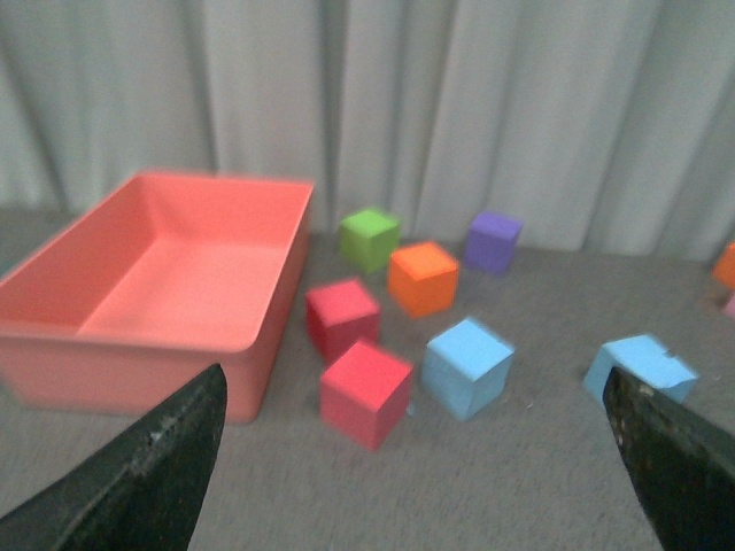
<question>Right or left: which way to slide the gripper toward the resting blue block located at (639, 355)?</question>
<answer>right</answer>
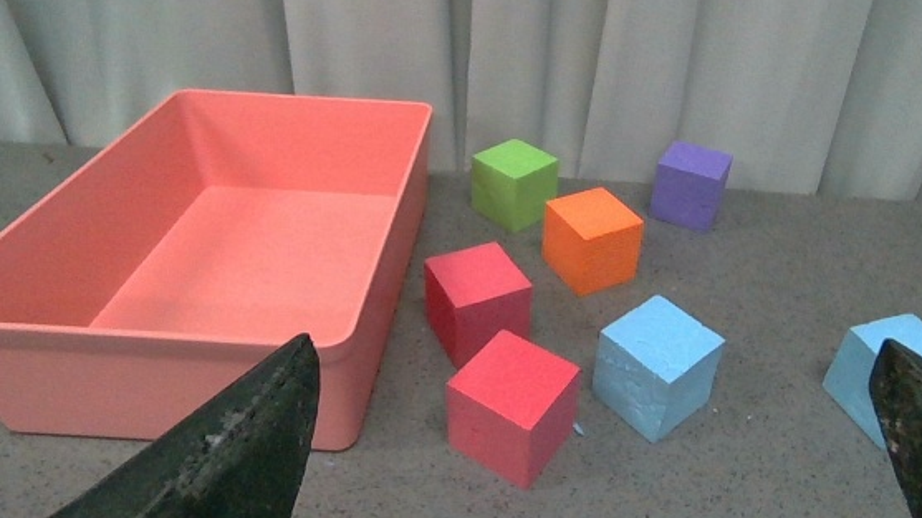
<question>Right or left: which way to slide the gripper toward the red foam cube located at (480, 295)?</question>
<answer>left</answer>
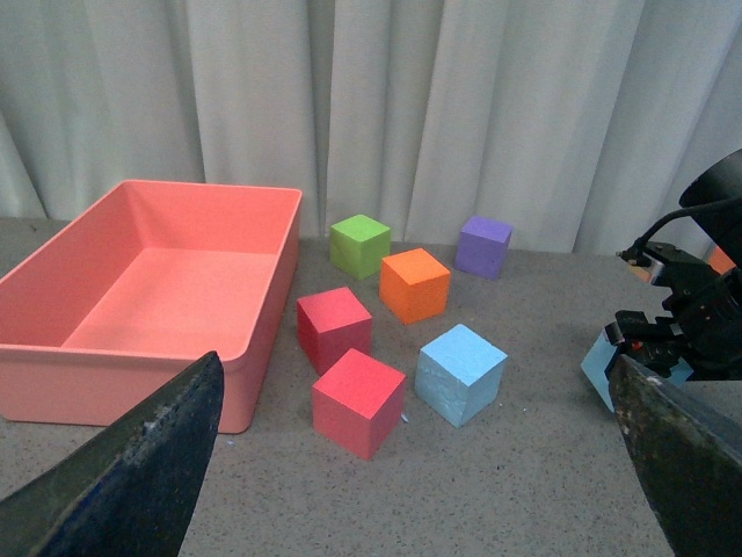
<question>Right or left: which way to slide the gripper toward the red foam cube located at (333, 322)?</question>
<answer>left</answer>
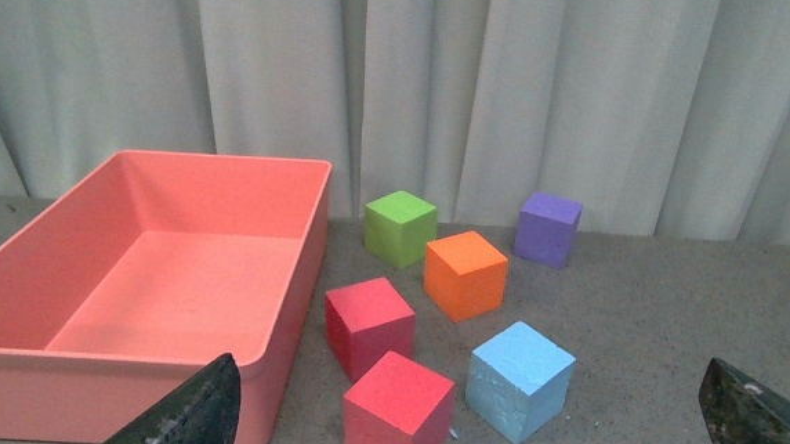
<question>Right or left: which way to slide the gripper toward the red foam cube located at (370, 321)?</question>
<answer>left</answer>
